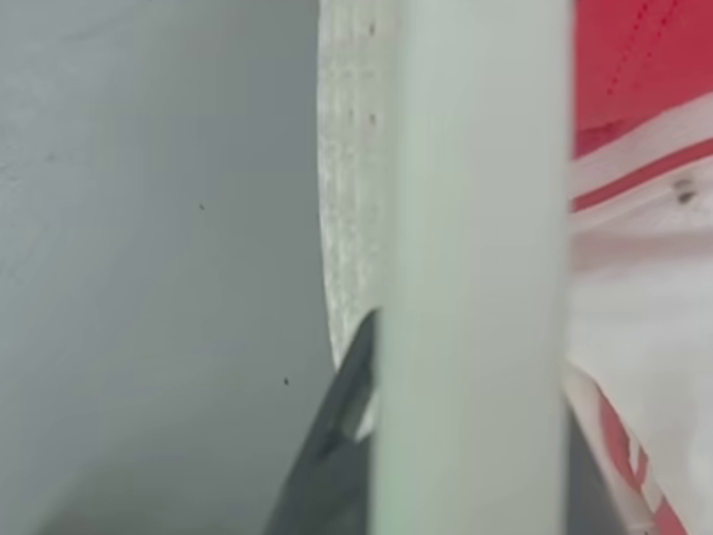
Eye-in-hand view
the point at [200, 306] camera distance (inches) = 19
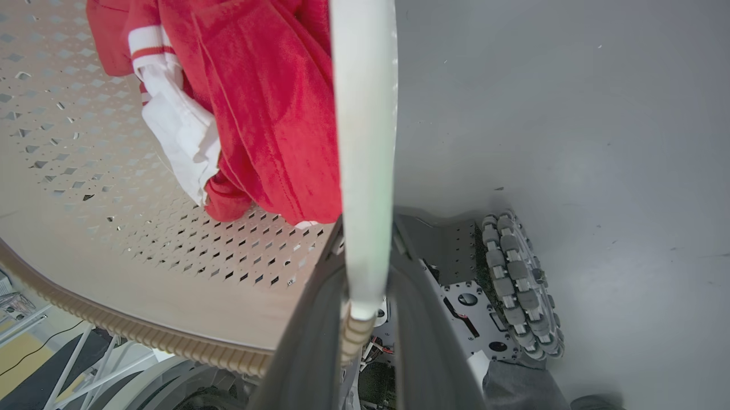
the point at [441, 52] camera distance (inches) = 15
